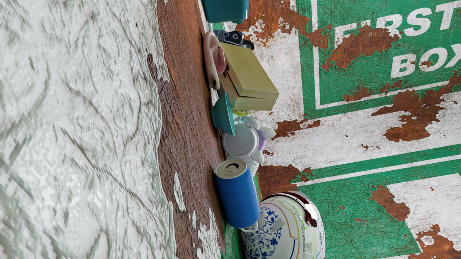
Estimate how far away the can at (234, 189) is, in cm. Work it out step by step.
Edge pixels: (228, 159), (247, 227)
True size parallel to the image plane ~ 15.7 cm
Size in pixels = sqrt((247 - 228)**2 + (227 - 159)**2) = 71 px
Focal length ~ 330 px
Distance from the camera = focal length * true size / size in pixels = 330 * 15.7 / 71 = 73.0 cm
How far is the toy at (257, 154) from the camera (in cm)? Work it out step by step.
Edge pixels: (252, 125), (253, 177)
True size parallel to the image plane ~ 16.6 cm
Size in pixels = sqrt((253 - 252)**2 + (177 - 125)**2) = 52 px
Distance from the camera = focal length * true size / size in pixels = 330 * 16.6 / 52 = 105.3 cm
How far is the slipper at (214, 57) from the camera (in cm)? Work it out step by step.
Edge pixels: (208, 31), (218, 89)
True size parallel to the image plane ~ 16.9 cm
Size in pixels = sqrt((218 - 208)**2 + (89 - 31)**2) = 59 px
Distance from the camera = focal length * true size / size in pixels = 330 * 16.9 / 59 = 94.5 cm
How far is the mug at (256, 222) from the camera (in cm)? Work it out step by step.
Edge pixels: (256, 190), (241, 230)
True size parallel to the image plane ~ 11.0 cm
Size in pixels = sqrt((256 - 241)**2 + (230 - 190)**2) = 43 px
Distance from the camera = focal length * true size / size in pixels = 330 * 11.0 / 43 = 84.4 cm
